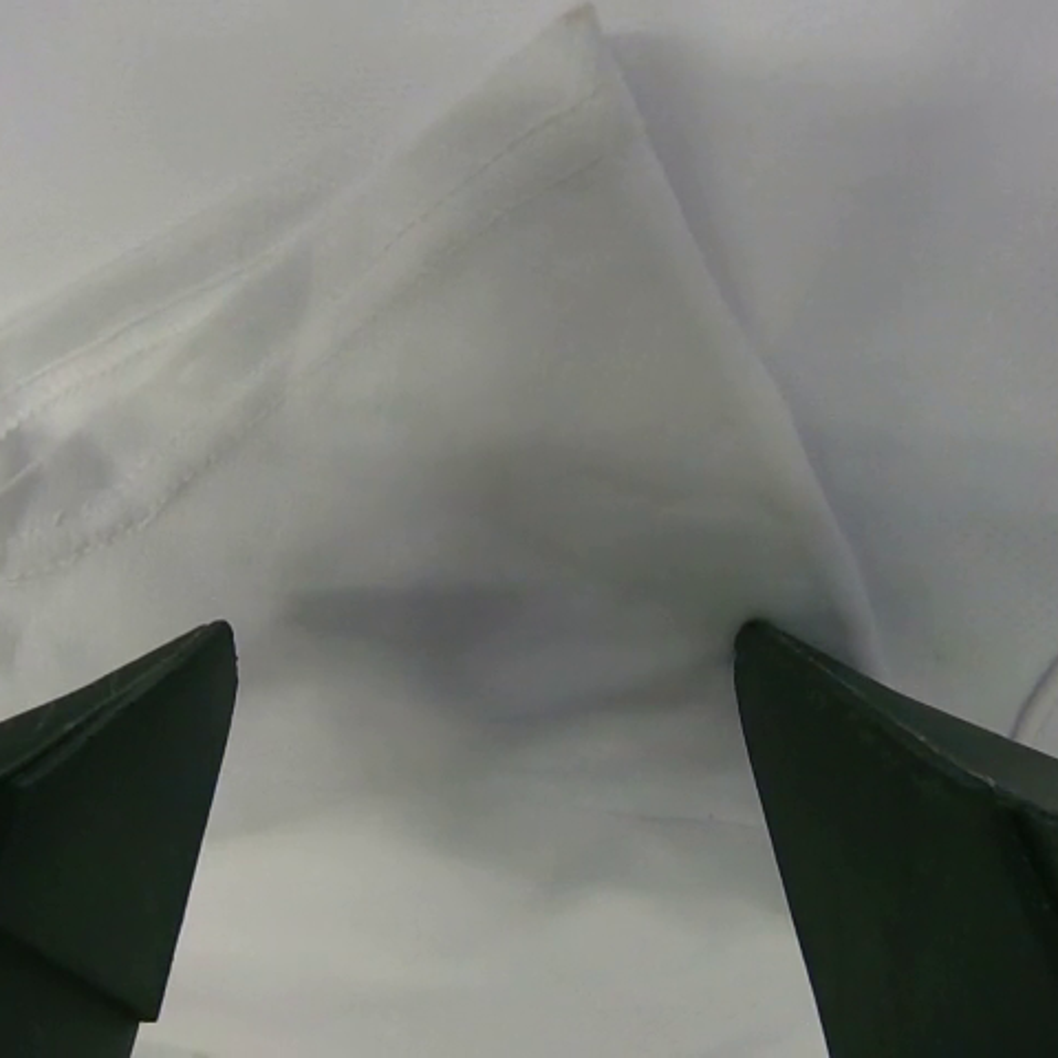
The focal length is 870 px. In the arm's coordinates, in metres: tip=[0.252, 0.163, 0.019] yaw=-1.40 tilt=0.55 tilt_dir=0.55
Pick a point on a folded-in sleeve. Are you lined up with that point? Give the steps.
Folded-in sleeve: at (408, 441)
Where the gripper would land: (497, 619)
Error right in the picture ≈ -0.016 m
Error up in the picture ≈ 0.033 m
Picture right, in the arm's axes = (cos(yaw), sin(yaw)) = (cos(-1.40), sin(-1.40)) = (0.170, -0.985)
Picture up, in the arm's axes = (-sin(yaw), cos(yaw)) = (0.985, 0.170)
Move = error right × picture right + error up × picture up = -0.016 × (0.170, -0.985) + 0.033 × (0.985, 0.170) = (0.030, 0.021) m
New position = tip + move = (0.252, 0.163) + (0.030, 0.021) = (0.282, 0.184) m
Distance to move = √(0.030² + 0.021²) = 0.037 m
Lined up (within 0.02 m)? 0.037 ≥ 0.02, so no
